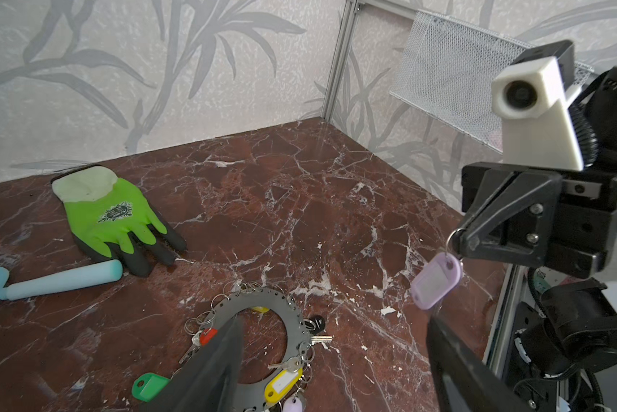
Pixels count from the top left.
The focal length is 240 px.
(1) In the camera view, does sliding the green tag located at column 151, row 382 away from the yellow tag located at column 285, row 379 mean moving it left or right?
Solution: left
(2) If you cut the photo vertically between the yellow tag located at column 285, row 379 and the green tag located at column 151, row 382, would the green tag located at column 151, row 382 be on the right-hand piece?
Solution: no
